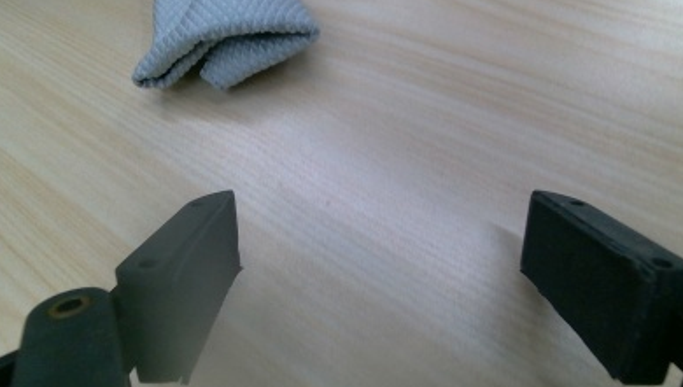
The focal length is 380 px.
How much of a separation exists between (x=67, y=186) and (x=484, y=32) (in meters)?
0.165

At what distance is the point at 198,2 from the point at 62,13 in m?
0.100

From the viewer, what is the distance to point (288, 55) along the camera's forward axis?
13.1 cm

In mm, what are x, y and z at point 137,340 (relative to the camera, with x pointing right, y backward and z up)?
(-34, -63, -24)

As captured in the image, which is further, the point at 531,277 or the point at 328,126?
the point at 328,126

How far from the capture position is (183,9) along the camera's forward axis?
15.7cm

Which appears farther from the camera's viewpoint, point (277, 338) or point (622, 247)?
point (277, 338)

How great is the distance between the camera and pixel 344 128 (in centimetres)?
13.4

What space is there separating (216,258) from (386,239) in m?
0.053

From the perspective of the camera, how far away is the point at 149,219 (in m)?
0.129

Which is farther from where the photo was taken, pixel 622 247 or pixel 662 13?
pixel 662 13

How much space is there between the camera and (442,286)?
0.109 m

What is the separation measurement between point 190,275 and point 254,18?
0.087 meters

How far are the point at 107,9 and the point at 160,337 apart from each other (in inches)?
6.90

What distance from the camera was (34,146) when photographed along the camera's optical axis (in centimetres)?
14.8

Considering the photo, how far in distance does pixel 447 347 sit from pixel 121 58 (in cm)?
16.8

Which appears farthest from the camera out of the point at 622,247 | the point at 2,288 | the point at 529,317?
the point at 2,288

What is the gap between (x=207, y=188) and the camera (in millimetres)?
131

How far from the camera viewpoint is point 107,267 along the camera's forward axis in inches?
4.87

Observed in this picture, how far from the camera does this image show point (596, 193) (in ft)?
0.375

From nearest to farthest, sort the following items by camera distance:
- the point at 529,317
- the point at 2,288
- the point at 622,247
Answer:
the point at 622,247 < the point at 529,317 < the point at 2,288

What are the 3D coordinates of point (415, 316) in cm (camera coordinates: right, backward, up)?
(2.1, -10.7, -3.4)

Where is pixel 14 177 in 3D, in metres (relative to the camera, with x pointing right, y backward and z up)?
(-0.122, -0.143, 0.006)
